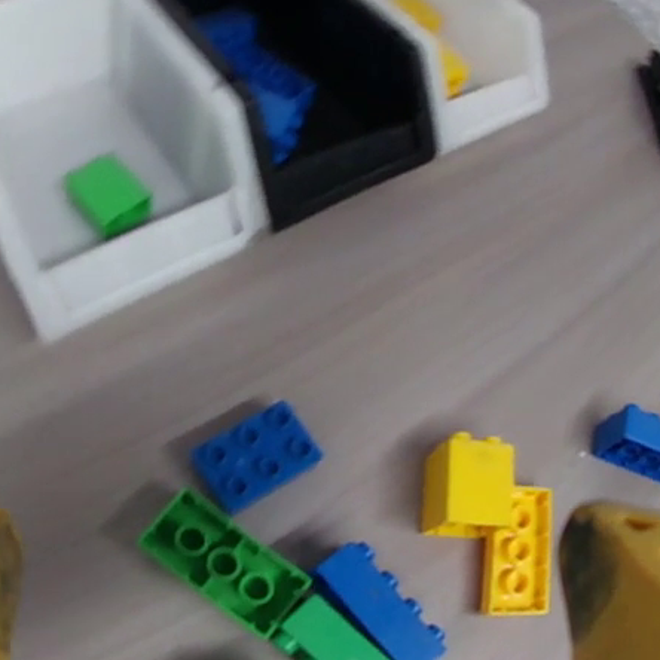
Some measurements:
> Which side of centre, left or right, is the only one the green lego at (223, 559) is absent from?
right
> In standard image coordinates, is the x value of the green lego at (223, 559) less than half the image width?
yes
